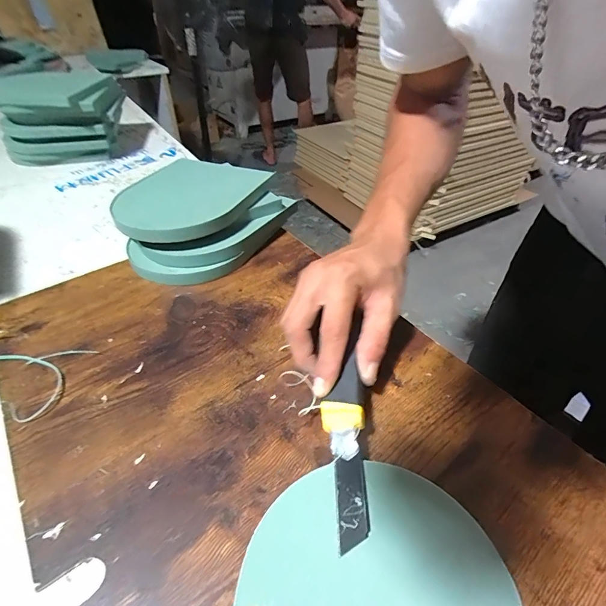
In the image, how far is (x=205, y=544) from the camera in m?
0.217

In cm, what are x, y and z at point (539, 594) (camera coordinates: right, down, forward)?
(13.0, 16.0, 20.1)

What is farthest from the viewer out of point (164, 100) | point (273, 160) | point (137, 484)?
point (273, 160)

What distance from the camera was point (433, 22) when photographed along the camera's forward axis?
0.282 m

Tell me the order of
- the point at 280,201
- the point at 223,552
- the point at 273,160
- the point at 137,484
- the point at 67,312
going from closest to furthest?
the point at 223,552, the point at 137,484, the point at 67,312, the point at 280,201, the point at 273,160

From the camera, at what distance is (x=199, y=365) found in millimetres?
311

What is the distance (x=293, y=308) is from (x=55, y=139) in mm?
581

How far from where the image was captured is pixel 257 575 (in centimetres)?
19.5

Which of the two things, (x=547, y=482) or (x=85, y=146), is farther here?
(x=85, y=146)

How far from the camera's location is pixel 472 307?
1560 millimetres

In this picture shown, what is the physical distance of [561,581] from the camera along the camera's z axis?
0.672 ft

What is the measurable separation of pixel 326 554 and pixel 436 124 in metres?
0.391

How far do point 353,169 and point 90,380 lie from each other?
1892 millimetres

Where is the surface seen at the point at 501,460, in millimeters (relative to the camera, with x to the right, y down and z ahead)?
(138, 109, 255)

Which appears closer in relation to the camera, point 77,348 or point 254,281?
point 77,348

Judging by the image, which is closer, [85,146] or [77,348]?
[77,348]

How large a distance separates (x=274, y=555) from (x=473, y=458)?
0.487 ft

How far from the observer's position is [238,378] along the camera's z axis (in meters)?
0.303

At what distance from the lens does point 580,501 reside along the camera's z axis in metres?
0.235

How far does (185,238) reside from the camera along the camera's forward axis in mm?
374

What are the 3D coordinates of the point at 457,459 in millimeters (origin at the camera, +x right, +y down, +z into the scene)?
(108, 109, 256)

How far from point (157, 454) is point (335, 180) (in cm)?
211.1

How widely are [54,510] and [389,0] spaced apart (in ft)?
1.427
